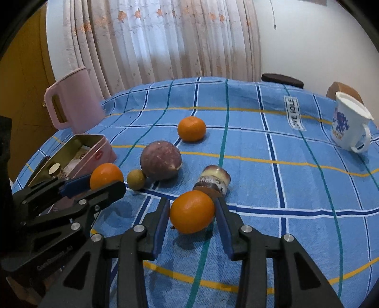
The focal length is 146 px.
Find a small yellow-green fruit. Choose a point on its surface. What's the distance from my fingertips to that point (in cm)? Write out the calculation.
Where the fingertips would meet: pixel (192, 203), depth ≈ 12.9 cm
Small yellow-green fruit: pixel (136, 179), depth ≈ 16.7 cm
Ahead = object depth - fingertip depth = 16.7 - 12.9 = 3.8 cm
Right of the fingertips ≈ -6.7 cm
Down from the fingertips ≈ -1.6 cm
Straight-line distance = sqrt(ahead^2 + right^2 + down^2) = sqrt(3.8^2 + (-6.7)^2 + (-1.6)^2) = 7.9 cm
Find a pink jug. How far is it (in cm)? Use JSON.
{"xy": [74, 100], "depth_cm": 31.3}
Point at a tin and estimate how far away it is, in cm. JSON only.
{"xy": [81, 151], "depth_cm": 27.4}
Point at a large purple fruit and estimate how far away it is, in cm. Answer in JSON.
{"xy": [160, 160], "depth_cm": 15.7}
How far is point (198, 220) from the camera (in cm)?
10.5
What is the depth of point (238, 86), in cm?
29.3
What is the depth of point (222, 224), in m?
0.088
